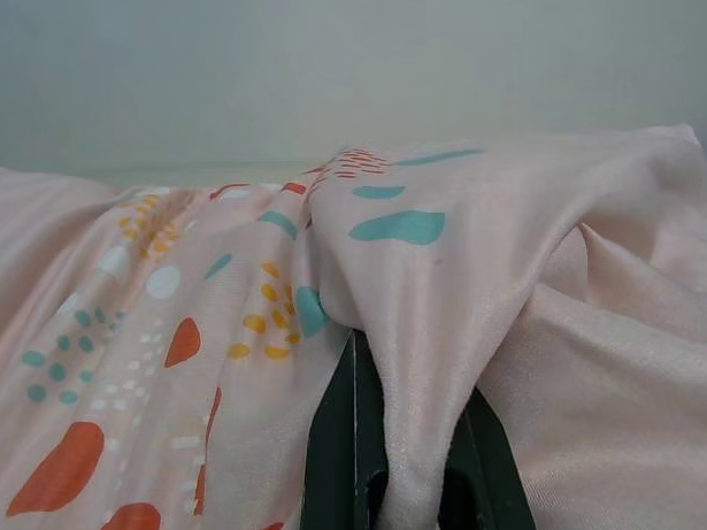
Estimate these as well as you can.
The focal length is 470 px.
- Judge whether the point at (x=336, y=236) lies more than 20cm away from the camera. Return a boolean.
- False
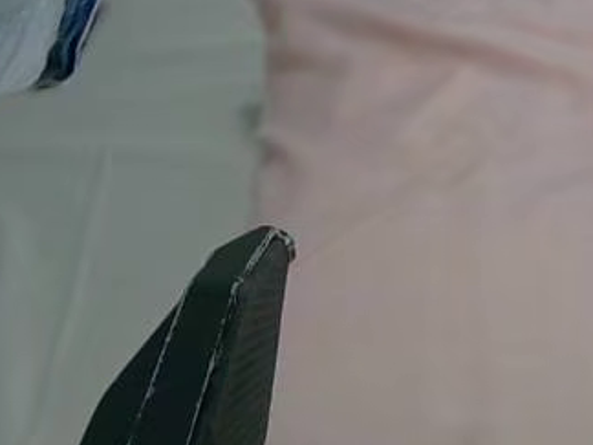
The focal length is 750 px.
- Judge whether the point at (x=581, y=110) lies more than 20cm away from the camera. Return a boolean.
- True
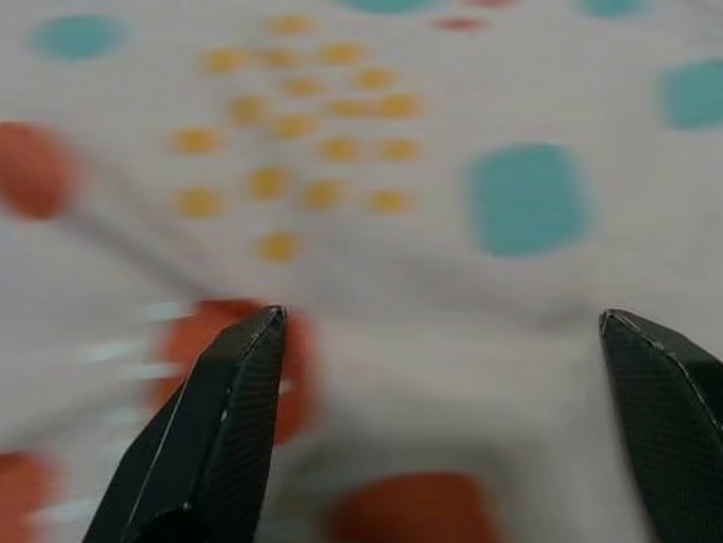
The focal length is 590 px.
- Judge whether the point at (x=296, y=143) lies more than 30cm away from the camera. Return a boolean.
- False
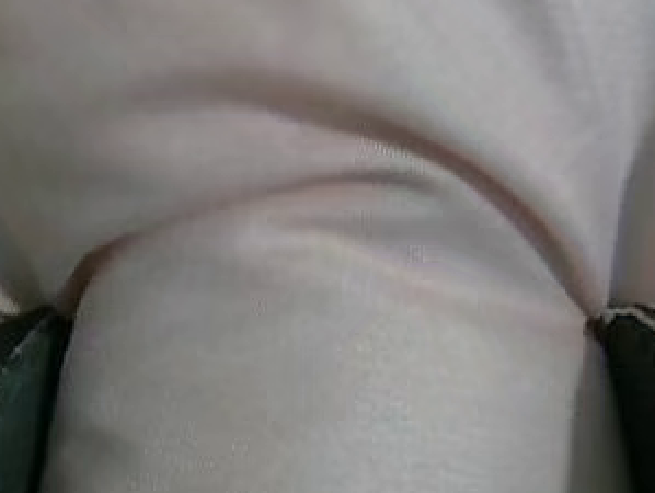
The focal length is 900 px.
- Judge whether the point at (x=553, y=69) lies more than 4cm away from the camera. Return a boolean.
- True
